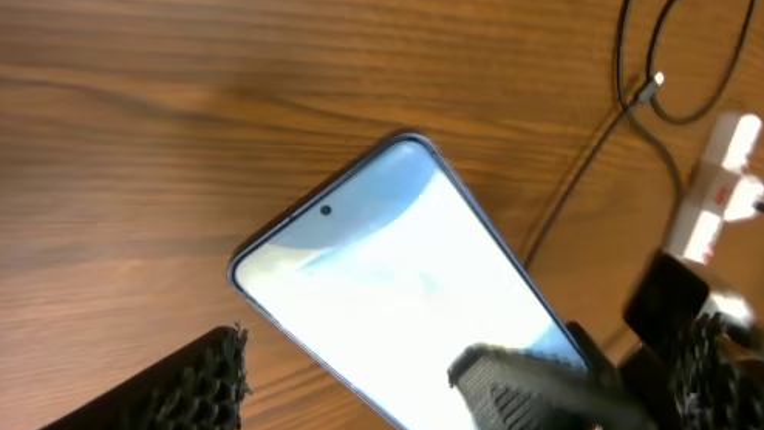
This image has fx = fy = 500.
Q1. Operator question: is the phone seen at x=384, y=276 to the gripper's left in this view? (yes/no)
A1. yes

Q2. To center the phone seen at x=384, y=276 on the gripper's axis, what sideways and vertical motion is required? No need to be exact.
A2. left by 2 centimetres, down by 3 centimetres

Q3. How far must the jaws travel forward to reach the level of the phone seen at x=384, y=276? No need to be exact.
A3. 6 centimetres

